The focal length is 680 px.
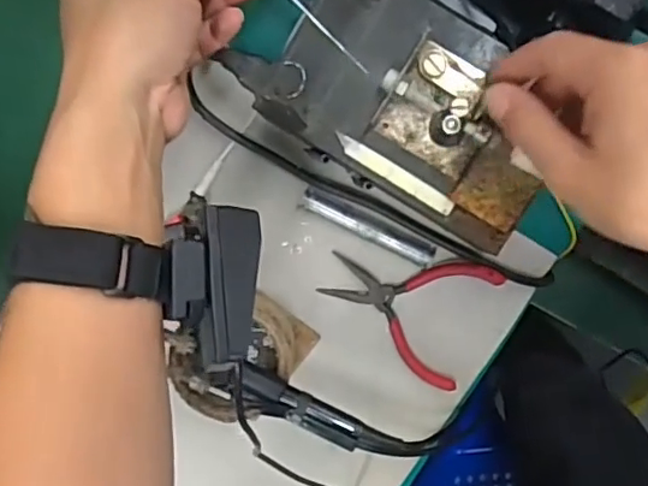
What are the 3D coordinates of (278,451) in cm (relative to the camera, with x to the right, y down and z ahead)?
(-3.5, 15.9, 52.0)

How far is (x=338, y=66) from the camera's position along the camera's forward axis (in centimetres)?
41.9

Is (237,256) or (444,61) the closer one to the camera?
(237,256)

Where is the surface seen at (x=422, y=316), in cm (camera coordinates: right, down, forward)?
(7.2, 5.4, 49.8)

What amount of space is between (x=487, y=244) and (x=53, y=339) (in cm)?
25.8

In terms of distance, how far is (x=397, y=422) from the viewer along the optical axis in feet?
1.695

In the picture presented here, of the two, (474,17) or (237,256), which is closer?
(237,256)

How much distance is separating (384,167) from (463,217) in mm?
57

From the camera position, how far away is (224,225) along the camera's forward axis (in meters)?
0.302

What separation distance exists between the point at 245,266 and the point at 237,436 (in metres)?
0.253

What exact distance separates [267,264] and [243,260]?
193 mm

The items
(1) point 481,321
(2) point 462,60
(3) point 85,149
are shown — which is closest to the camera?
(3) point 85,149

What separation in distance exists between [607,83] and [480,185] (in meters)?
0.132

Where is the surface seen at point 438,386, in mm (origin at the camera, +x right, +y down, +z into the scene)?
(84, 106, 500)

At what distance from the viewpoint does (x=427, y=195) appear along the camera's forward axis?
41.5cm

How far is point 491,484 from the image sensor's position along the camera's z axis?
0.854 meters

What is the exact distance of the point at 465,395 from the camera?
507 mm

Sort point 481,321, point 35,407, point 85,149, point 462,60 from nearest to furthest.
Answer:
point 35,407 → point 85,149 → point 462,60 → point 481,321

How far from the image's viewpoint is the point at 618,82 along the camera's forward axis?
28.0cm

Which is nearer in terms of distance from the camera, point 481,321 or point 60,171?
point 60,171

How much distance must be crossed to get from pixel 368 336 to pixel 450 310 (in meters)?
0.063

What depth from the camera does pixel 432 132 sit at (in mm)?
413

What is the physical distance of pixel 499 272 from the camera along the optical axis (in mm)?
488
